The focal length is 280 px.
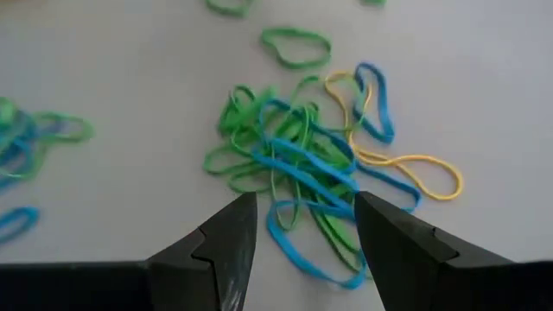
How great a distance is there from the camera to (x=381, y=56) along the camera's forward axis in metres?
0.25

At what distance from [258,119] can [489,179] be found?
161mm

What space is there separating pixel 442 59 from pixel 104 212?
29.2 cm

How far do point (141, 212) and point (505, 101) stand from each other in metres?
0.28

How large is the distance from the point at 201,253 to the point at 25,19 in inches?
15.22

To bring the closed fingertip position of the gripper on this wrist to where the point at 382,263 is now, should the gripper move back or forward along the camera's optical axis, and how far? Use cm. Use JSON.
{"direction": "back", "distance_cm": 2.6}

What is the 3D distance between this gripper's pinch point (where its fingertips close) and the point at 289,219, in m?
0.07

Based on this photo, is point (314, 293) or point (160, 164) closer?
point (314, 293)

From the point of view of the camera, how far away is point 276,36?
26.5 centimetres

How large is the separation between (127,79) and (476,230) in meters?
0.29

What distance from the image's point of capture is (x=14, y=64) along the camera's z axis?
26.3 cm

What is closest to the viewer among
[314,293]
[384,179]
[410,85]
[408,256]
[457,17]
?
[408,256]

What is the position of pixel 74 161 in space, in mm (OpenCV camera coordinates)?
(-154, 3, 207)

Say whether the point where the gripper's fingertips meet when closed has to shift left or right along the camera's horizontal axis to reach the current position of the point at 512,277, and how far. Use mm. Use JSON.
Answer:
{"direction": "right", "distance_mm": 25}

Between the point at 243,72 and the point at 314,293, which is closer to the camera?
the point at 314,293

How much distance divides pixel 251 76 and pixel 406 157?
141mm

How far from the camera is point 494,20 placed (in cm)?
26.5

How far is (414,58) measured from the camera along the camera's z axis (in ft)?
0.80

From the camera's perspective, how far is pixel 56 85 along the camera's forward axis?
0.25m

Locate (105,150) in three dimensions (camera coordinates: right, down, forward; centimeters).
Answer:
(-13.3, -0.5, 21.1)

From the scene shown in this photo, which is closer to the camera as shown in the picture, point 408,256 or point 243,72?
point 408,256

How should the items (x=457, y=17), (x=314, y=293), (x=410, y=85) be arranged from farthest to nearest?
(x=457, y=17) > (x=410, y=85) > (x=314, y=293)

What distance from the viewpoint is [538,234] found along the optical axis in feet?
0.55

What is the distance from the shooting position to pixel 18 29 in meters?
0.29

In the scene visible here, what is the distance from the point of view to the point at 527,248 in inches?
6.42

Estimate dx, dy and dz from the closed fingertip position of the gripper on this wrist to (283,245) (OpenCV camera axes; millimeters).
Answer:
(-9, 35, 59)

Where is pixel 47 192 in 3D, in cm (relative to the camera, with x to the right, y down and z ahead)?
(-16.5, 2.5, 19.5)
